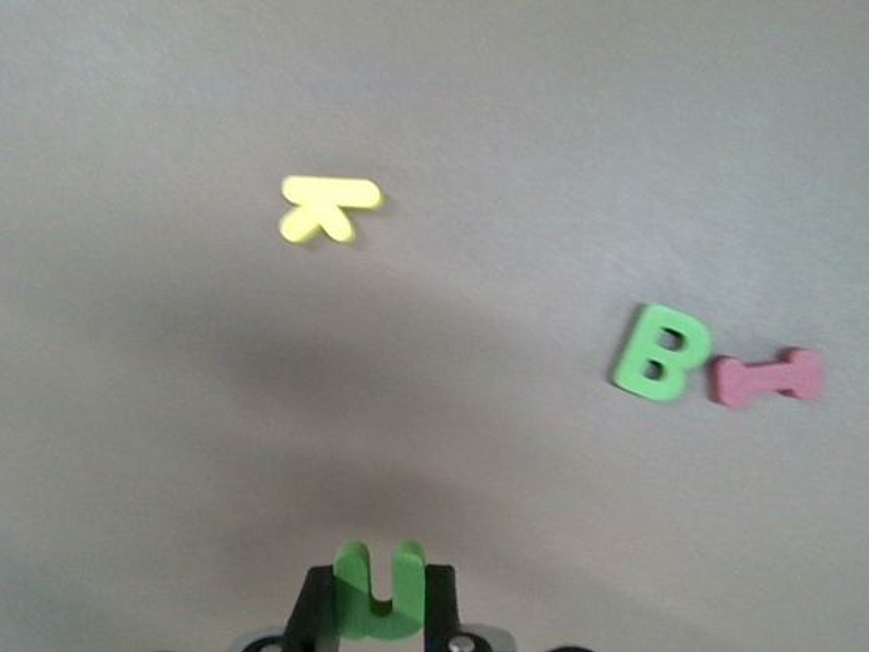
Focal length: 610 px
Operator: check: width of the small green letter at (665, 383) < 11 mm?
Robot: No.
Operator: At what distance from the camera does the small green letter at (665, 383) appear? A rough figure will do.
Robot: 206 mm.
